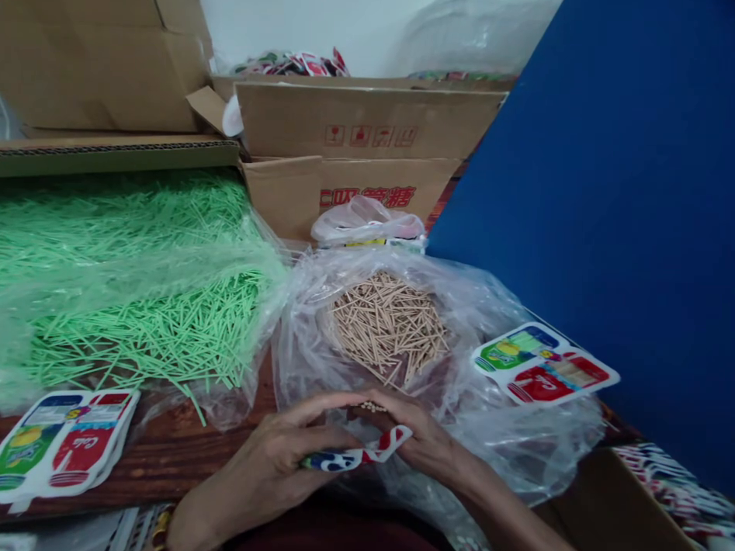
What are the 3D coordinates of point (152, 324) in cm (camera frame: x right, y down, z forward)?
(-37.6, 11.4, 36.2)

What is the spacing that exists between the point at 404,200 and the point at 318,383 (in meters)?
0.599

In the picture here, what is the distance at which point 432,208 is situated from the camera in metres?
0.754

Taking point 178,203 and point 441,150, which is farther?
point 441,150

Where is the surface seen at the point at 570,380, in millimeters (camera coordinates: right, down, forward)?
(280, 197, 408)

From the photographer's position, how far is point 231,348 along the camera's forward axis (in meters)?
0.373

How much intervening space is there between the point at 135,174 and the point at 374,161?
1.541 ft

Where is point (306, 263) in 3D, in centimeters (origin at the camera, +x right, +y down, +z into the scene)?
(-11.0, -3.0, 43.0)

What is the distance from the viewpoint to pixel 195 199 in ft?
1.324

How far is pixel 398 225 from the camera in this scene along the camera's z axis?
561mm

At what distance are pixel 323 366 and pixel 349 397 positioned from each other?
0.153 metres

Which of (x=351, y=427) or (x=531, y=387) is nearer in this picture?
(x=351, y=427)

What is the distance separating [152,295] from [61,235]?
0.603 feet

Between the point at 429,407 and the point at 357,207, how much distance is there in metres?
0.542

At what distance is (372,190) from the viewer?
612 millimetres

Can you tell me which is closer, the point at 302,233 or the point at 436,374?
the point at 436,374

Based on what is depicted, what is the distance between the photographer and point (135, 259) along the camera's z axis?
1.122 feet

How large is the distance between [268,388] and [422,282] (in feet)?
1.279

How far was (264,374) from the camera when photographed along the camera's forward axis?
1.217 ft

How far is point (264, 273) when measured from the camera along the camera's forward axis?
43.7 centimetres

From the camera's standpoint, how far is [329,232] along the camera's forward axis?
428 millimetres
